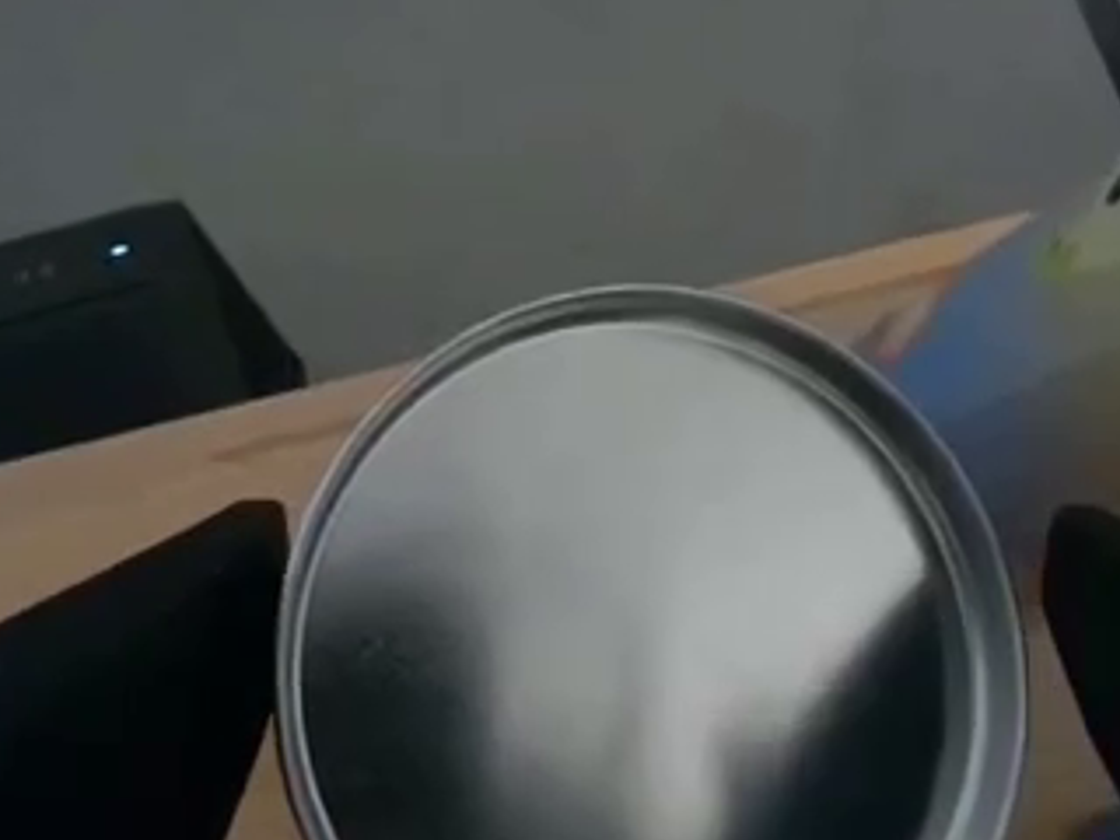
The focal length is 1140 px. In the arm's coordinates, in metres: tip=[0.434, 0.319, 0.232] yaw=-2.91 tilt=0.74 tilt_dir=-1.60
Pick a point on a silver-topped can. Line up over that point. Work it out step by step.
Silver-topped can: at (652, 635)
Going straight down, the gripper lands at: (682, 579)
Error right in the image ~ -0.003 m
Error up in the image ~ -0.005 m
Image right, in the arm's axes = (cos(yaw), sin(yaw)) = (cos(-2.91), sin(-2.91)) = (-0.973, -0.230)
Image up, in the arm's axes = (-sin(yaw), cos(yaw)) = (0.230, -0.973)
Move = error right * image right + error up * image up = -0.003 * (-0.973, -0.230) + (-0.005) * (0.230, -0.973) = (0.002, 0.006) m
Goal = tip + move = (0.434, 0.319) + (0.002, 0.006) = (0.436, 0.325) m
Length of the move = sqrt(0.002**2 + 0.006**2) = 0.006 m
Lined up before moving (within 0.02 m)? 0.006 < 0.02, so yes
